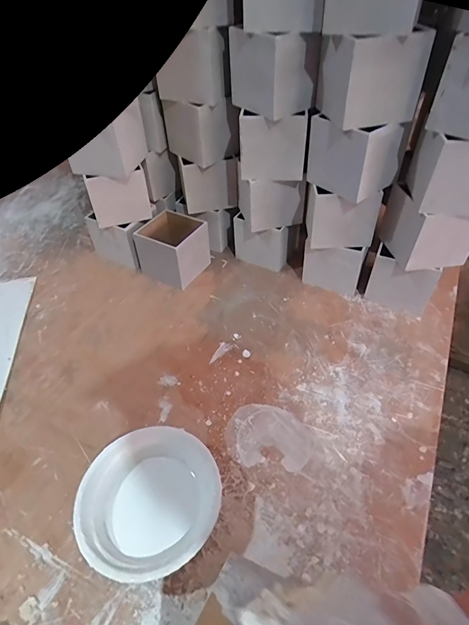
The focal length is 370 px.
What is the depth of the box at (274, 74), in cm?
60.4
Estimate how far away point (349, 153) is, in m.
0.557
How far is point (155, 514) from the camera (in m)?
0.442
